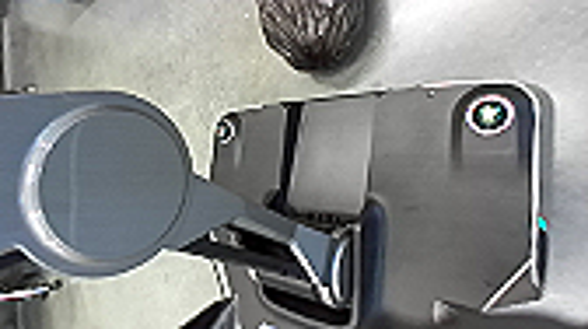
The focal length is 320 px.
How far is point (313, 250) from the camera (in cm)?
45.3
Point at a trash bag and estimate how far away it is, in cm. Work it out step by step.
Position in the image: (309, 26)
Opposite edges: (267, 35), (355, 35)
Size in pixels = 355 - 267 = 88 px
True size ≈ 21.7 cm
Depth = focal length · true size / size in pixels = 320 · 21.7 / 88 = 78.9 cm
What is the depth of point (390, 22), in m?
0.795
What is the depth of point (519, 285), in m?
0.408
